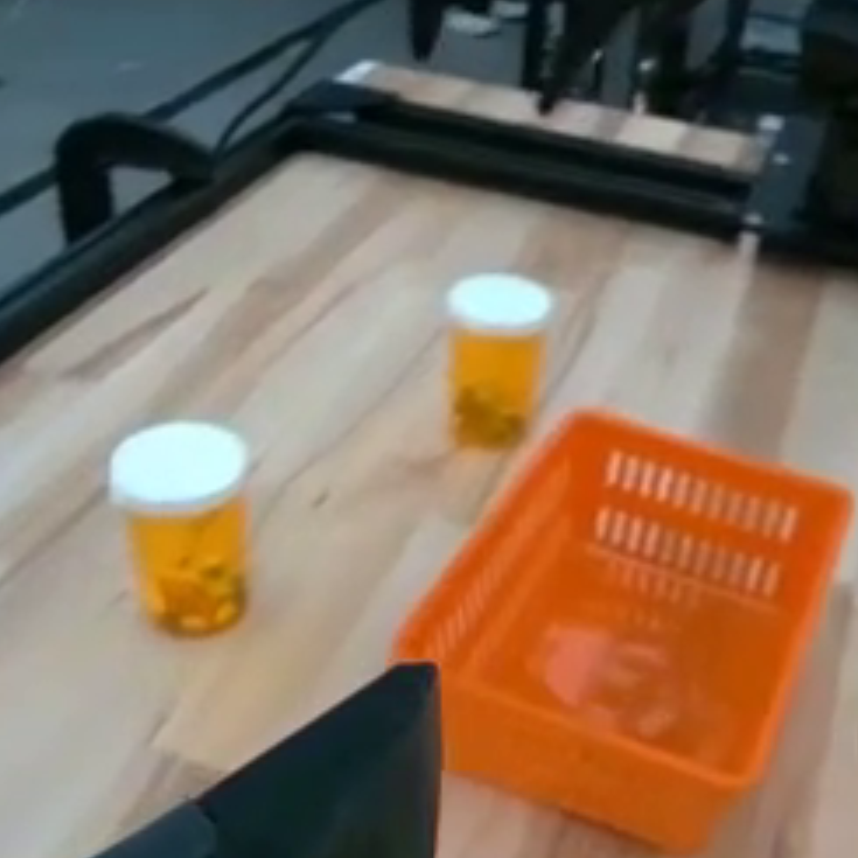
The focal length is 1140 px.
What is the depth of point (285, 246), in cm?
64.9
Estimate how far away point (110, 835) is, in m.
0.34
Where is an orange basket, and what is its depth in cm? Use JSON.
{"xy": [611, 625], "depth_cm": 43.1}
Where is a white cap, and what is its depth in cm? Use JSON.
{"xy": [176, 464], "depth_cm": 38.0}
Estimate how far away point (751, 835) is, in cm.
36.5
